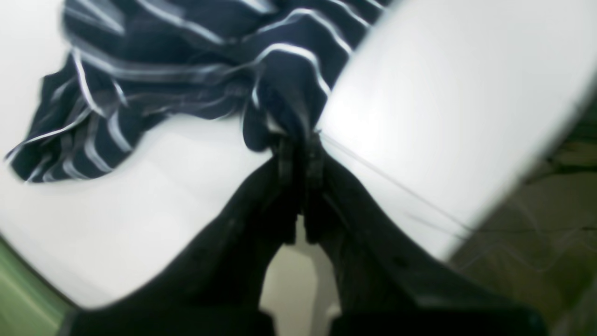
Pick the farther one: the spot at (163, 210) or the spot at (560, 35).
The spot at (163, 210)

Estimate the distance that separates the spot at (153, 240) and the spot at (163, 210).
Around 1.5 in

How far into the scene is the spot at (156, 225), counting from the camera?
Around 10.2 in

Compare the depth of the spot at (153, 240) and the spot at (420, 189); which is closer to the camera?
The spot at (420, 189)

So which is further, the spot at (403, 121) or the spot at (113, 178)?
The spot at (113, 178)

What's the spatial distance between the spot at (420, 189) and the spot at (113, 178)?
Around 11.6 in

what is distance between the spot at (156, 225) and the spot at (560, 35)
Around 15.0 in

